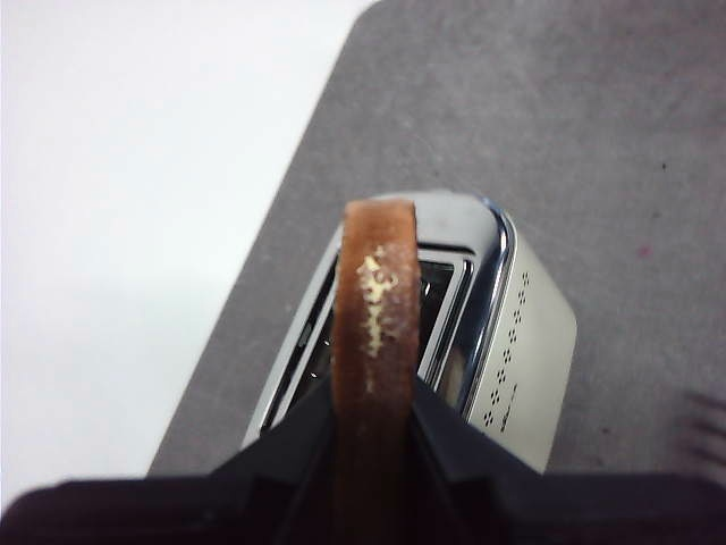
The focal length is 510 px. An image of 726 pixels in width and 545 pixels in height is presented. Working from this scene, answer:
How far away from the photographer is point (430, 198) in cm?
37.2

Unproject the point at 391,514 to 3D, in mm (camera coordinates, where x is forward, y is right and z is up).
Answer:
(97, 4, -45)

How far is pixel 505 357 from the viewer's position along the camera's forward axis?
32.0 cm

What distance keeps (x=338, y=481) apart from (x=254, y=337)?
0.611m

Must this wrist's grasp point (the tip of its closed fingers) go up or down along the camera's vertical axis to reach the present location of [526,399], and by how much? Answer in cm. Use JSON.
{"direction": "down", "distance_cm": 5.9}

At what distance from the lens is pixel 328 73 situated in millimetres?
881

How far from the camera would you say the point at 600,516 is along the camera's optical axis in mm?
52

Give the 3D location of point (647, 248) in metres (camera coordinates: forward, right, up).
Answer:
(0.452, 0.240, 0.022)

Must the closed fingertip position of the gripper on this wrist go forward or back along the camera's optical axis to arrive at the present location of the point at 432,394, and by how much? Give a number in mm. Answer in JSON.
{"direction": "back", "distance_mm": 23}

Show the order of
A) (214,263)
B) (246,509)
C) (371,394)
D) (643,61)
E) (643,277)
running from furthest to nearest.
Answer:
(214,263)
(643,61)
(643,277)
(371,394)
(246,509)

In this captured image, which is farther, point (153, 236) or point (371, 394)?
point (153, 236)

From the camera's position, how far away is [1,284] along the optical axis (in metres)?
0.544

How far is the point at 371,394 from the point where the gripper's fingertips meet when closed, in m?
0.038

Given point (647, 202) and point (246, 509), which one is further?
point (647, 202)

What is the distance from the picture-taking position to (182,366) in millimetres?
717

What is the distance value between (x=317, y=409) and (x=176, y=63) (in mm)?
686

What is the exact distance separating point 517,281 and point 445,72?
478 millimetres

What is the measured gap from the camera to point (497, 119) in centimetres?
61.9

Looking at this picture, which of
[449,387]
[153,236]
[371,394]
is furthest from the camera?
[153,236]

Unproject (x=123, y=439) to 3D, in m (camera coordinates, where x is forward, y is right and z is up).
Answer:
(0.662, -0.317, -0.213)

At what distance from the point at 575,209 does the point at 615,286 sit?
93 millimetres

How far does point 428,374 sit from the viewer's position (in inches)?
12.03

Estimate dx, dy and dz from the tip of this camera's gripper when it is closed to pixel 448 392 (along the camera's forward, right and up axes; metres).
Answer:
(0.161, 0.044, -0.041)

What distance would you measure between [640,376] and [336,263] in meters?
0.256

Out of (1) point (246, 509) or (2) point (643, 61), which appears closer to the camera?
(1) point (246, 509)

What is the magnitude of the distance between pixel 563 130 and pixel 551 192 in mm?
80

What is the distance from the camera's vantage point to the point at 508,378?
325 mm
